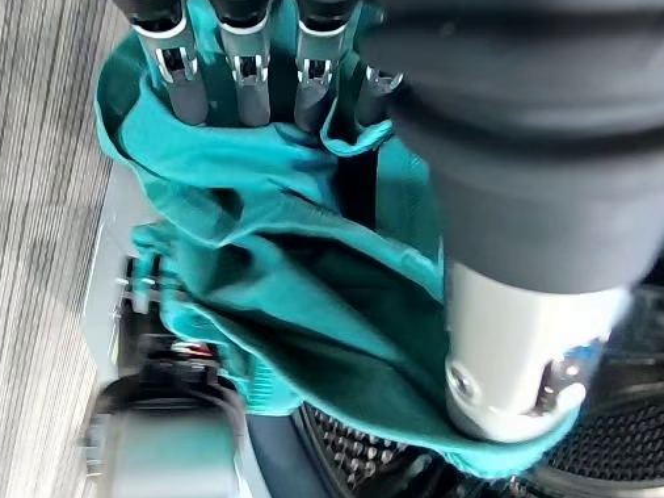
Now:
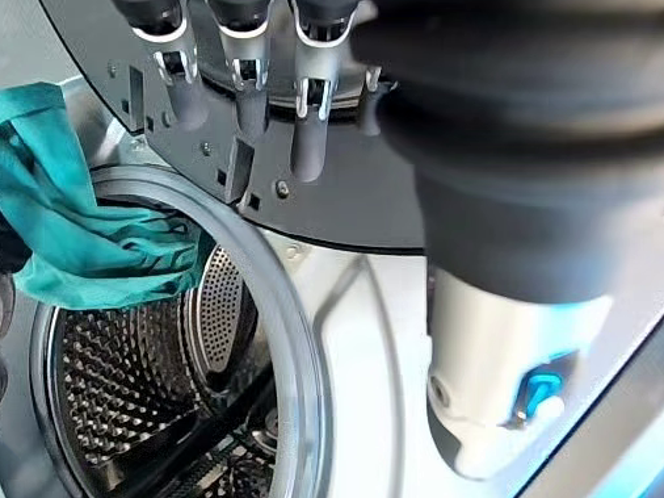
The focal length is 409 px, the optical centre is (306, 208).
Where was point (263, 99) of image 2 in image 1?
moved
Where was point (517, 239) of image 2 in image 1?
on the gripper
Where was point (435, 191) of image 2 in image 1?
on the gripper
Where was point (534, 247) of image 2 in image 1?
on the gripper
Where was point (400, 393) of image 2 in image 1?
out of view
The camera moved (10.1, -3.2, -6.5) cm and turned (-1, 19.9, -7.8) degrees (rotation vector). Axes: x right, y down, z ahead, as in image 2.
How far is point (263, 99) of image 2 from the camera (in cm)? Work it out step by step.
In image 1: it moved, so can't triangulate
Depth by eye ~ 17.2 cm
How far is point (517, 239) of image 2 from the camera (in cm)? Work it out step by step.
In image 1: it moves with the camera, so can't triangulate
Depth by eye ~ 6.0 cm
